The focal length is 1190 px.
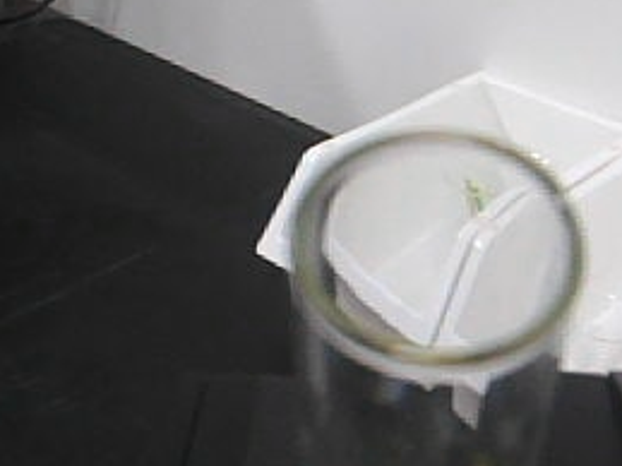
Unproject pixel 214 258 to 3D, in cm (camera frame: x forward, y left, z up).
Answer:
(88.4, 7.0, -1.8)

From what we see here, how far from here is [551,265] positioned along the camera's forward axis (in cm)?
8.9

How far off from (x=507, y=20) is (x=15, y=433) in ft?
1.444

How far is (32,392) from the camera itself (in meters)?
0.762

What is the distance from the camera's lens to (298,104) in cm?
106.9

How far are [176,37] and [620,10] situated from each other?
20.27 inches

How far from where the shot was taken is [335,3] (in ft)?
3.229

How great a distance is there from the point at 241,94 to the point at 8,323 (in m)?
0.383

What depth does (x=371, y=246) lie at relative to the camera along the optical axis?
10.4 centimetres

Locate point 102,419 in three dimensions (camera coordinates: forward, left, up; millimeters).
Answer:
(739, 125, -112)

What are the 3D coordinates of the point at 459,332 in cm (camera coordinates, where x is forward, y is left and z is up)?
(51.2, -6.4, -4.3)

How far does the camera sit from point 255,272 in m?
0.868

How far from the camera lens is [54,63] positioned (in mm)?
1184

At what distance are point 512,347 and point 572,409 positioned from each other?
2.2cm

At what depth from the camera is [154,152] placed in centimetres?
102.4

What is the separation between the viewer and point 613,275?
0.784m
